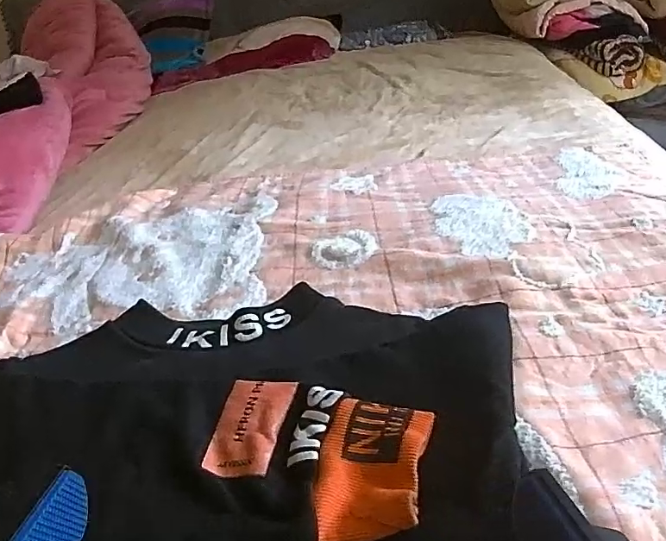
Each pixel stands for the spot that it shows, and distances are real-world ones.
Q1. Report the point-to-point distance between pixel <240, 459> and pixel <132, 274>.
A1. About 30.0 cm apart.

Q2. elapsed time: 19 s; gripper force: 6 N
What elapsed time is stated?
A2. The stated elapsed time is 19 s.

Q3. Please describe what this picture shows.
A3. A black garment with white lettering and orange patches lies on a bed with a pink and white checked cover, with pillows and folded textiles farther back.

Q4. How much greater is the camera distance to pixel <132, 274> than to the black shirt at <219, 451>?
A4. Pixel <132, 274> sits 23.2 cm further back.

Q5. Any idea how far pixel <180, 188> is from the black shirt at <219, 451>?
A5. I get 51.9 cm.

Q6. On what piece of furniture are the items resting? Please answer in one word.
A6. Bed

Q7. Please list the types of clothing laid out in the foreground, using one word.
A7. Sweatshirt

